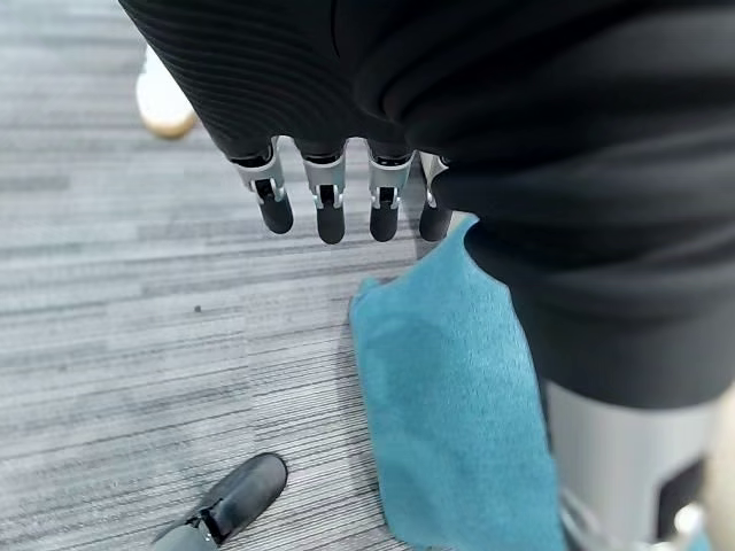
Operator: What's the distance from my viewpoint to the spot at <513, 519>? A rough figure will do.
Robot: 322 millimetres.
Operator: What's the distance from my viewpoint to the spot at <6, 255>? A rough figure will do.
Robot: 537 millimetres.
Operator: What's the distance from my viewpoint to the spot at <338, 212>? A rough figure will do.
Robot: 181 millimetres.
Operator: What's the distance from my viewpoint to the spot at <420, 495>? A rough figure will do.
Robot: 427 millimetres.
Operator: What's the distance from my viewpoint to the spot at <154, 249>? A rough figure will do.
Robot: 590 millimetres.
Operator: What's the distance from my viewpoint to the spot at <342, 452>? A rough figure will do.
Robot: 536 millimetres.
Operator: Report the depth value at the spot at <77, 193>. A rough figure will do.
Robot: 599 millimetres.
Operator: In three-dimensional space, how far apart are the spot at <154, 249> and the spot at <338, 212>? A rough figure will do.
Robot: 534 millimetres.
